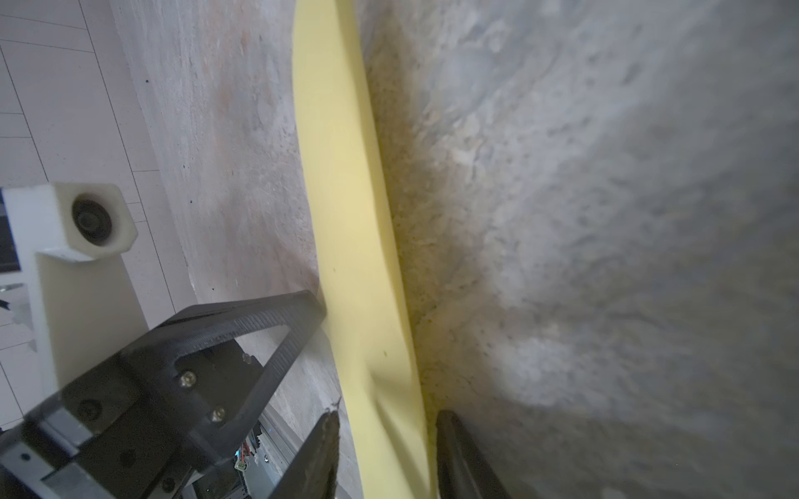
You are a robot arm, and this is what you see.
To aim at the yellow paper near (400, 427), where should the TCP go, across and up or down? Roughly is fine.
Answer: 0 cm right / 1 cm down.
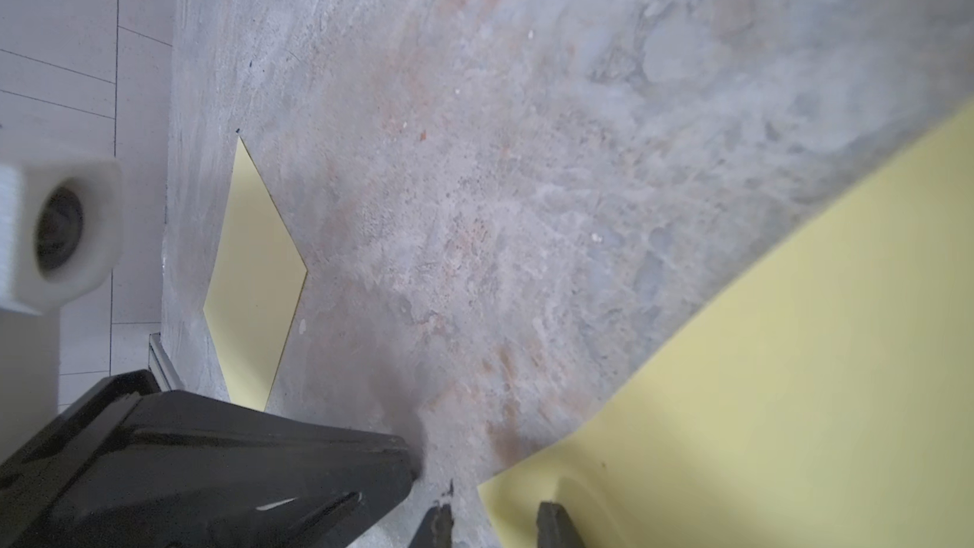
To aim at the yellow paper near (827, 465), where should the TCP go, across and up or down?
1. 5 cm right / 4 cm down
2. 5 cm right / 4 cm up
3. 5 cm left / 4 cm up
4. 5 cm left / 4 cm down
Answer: 2
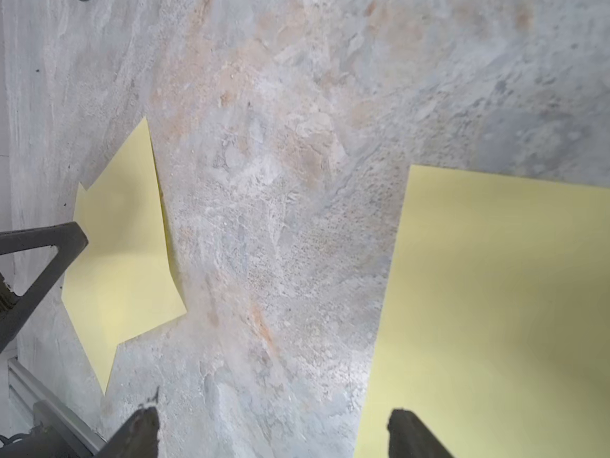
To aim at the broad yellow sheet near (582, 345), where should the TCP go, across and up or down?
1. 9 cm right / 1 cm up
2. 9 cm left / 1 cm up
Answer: 1
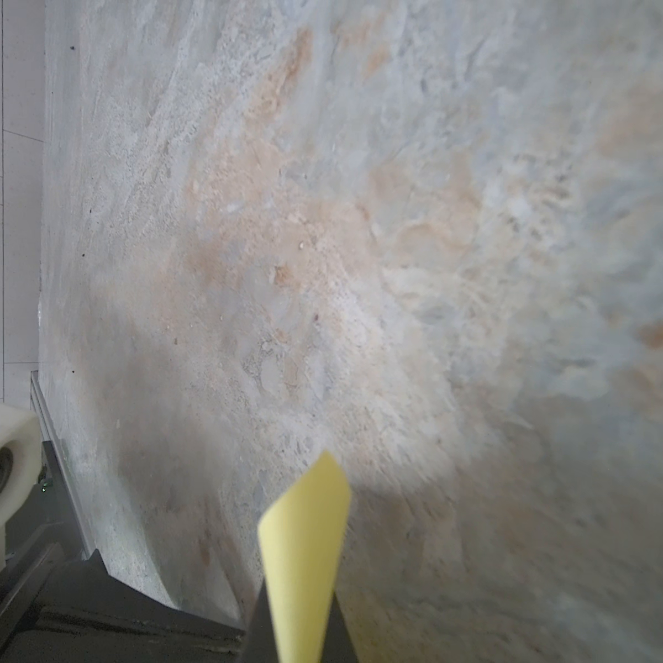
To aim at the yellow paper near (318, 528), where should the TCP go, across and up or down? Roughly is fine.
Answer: 1 cm right / 2 cm up.
